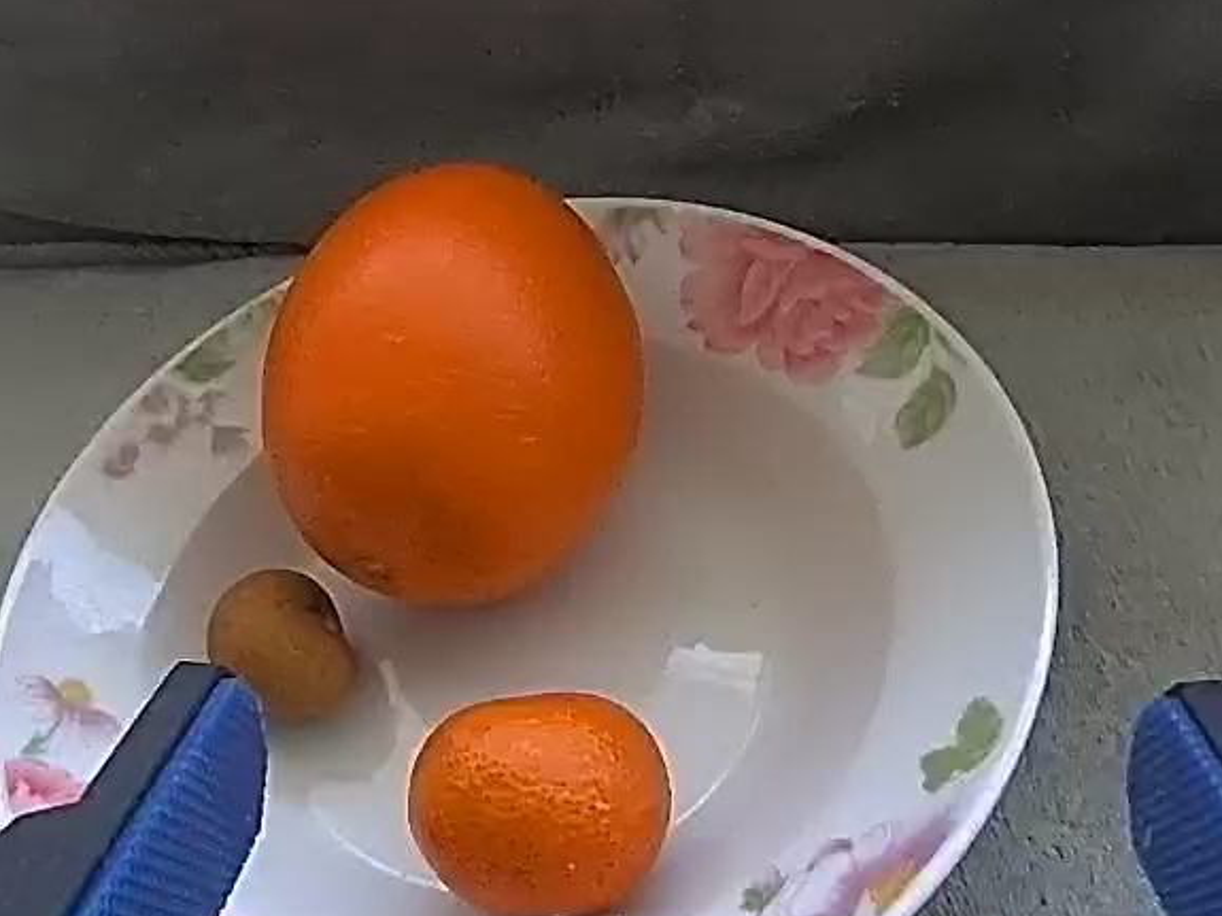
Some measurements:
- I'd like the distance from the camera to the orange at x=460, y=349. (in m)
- 0.200 meters
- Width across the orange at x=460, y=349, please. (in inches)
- 2.5 inches
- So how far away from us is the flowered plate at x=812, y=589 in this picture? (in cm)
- 21.7 centimeters
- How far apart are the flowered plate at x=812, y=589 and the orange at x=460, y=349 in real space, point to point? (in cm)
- 7.1 centimeters
